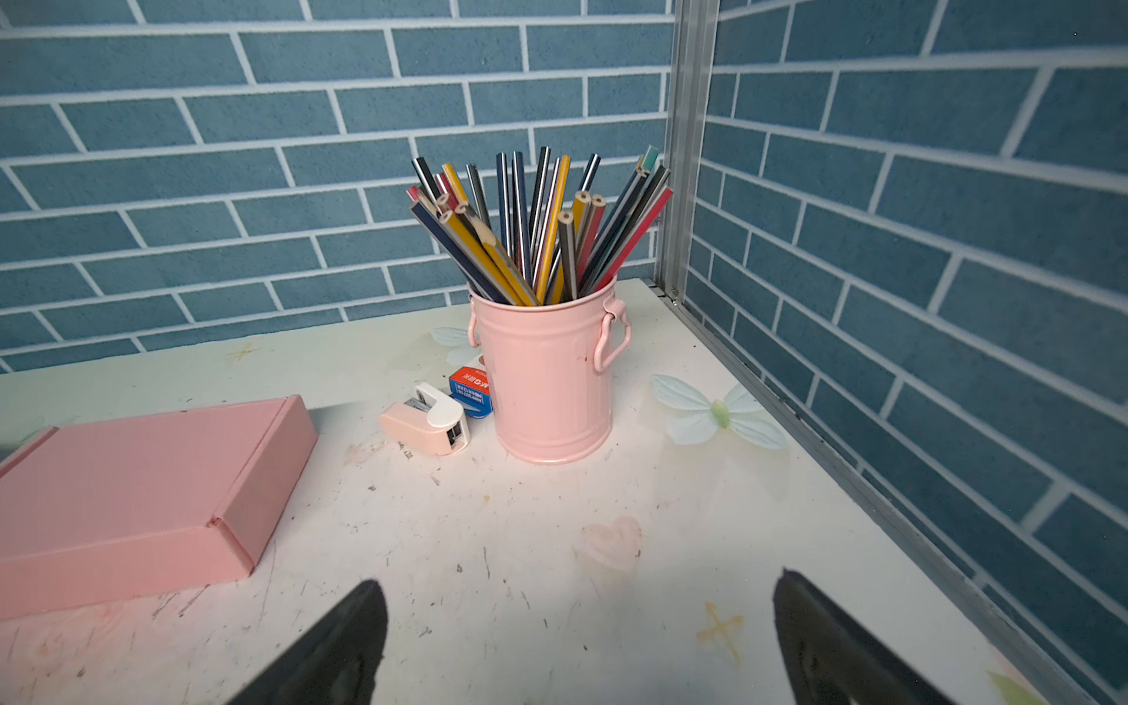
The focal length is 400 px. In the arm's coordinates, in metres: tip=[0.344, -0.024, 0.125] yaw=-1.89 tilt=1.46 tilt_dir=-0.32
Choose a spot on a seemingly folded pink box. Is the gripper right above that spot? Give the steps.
Seemingly folded pink box: at (140, 482)
Where the gripper would land: below the image
Gap right in the image ≈ -0.253 m
Gap up in the image ≈ 0.111 m
Image right, in the arm's axes = (cos(yaw), sin(yaw)) = (cos(-1.89), sin(-1.89)) = (-0.314, -0.949)
Image up, in the arm's axes = (-sin(yaw), cos(yaw)) = (0.949, -0.314)
Move = gap right × image right + gap up × image up = -0.253 × (-0.314, -0.949) + 0.111 × (0.949, -0.314) = (0.185, 0.205) m
New position = tip + move = (0.344, -0.024) + (0.185, 0.205) = (0.529, 0.181) m
Distance to move = √(0.185² + 0.205²) = 0.276 m
Lined up (within 0.02 m)? 0.276 ≥ 0.02, so no
